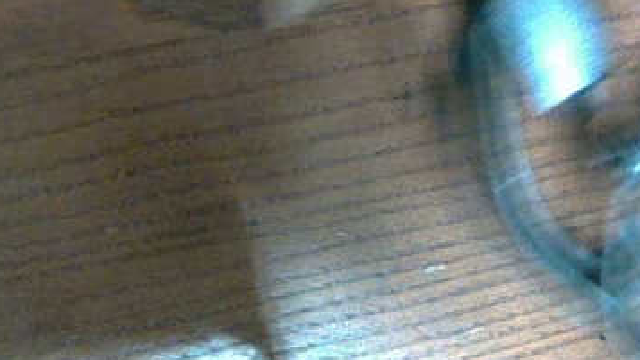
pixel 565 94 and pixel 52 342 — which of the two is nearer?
pixel 52 342

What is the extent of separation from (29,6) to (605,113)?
113 millimetres

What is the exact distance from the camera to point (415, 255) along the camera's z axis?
0.392 ft

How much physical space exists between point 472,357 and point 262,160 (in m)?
0.063

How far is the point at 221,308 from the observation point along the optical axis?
4.31 inches

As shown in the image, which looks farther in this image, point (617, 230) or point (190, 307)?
point (617, 230)

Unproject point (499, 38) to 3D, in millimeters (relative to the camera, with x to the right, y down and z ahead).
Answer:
(35, -27, 119)

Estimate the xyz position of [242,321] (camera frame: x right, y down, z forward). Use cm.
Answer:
(-1.5, 2.8, 11.1)

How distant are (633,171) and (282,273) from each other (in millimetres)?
79

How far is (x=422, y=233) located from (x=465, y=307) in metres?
0.019

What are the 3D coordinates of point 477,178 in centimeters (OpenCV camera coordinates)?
(3.2, 0.0, 12.1)

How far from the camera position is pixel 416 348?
0.400 ft

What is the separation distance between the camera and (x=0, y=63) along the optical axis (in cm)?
9.4

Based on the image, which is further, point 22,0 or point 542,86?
point 542,86

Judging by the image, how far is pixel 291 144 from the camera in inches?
4.32

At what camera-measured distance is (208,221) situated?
10.7cm

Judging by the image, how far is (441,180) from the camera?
11.9 centimetres

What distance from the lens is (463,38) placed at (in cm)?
11.7

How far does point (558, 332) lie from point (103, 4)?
0.115m

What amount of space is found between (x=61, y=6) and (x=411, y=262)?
0.081 m

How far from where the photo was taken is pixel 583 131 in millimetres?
127
